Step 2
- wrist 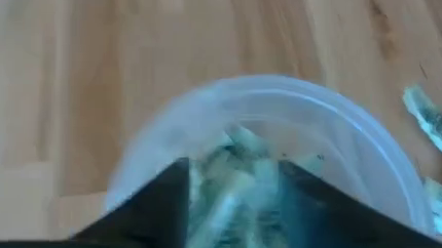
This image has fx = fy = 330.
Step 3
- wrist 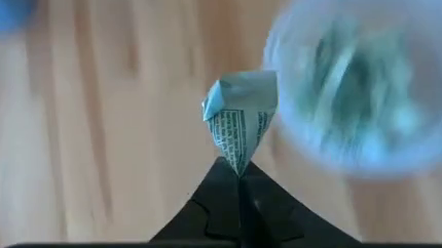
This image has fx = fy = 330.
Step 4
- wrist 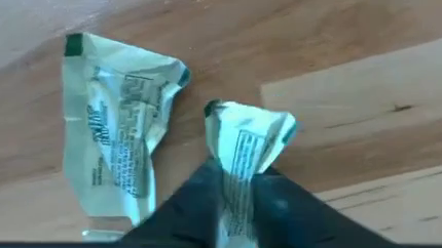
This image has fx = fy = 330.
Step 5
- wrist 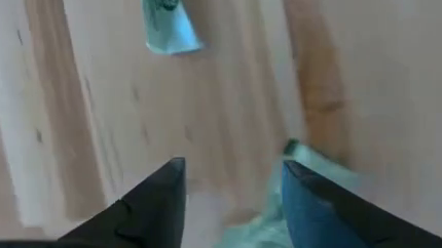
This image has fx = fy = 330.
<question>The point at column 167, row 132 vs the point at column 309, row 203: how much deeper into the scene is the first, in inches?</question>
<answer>2.0 inches</answer>
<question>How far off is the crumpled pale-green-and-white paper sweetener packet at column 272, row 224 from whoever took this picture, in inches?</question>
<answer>5.3 inches</answer>
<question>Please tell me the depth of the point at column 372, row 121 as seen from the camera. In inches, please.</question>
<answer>5.0 inches</answer>
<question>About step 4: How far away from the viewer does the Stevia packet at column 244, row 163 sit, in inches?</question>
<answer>3.7 inches</answer>
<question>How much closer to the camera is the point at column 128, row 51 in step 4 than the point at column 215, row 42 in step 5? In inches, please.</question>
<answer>2.0 inches</answer>
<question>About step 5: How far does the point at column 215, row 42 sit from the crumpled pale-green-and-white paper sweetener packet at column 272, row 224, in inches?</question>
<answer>3.0 inches</answer>
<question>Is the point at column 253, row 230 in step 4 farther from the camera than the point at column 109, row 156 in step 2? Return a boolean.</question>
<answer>False</answer>
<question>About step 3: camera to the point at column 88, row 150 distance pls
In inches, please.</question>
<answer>11.1 inches</answer>
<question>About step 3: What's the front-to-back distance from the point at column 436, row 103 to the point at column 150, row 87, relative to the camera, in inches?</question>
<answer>1.9 inches</answer>
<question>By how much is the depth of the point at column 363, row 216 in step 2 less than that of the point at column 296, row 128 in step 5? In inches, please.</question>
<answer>2.4 inches</answer>
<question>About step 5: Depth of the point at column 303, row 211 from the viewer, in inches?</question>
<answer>3.6 inches</answer>
